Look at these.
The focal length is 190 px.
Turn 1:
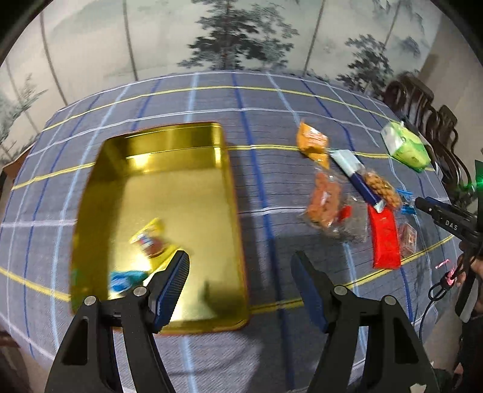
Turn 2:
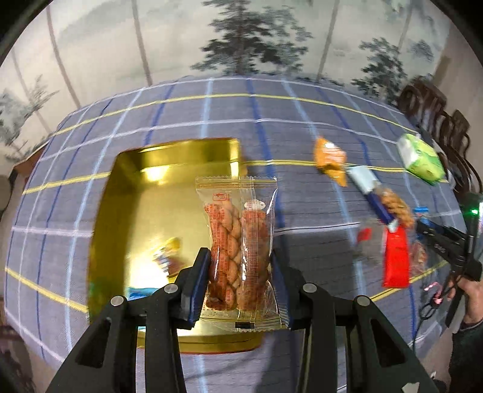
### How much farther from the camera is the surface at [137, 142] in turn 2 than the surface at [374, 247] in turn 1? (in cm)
8.8

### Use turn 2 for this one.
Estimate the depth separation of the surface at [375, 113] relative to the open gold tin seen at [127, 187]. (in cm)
17.2

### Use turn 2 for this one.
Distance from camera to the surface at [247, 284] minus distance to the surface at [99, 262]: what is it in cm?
-5.6

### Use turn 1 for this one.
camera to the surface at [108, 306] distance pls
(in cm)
6.0

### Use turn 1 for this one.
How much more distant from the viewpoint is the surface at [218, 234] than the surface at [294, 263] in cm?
9.8

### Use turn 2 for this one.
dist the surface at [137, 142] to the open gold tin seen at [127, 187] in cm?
11.2

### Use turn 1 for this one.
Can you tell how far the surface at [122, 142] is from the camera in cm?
21.8

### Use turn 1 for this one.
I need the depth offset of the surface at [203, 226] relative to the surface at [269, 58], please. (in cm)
-55.4

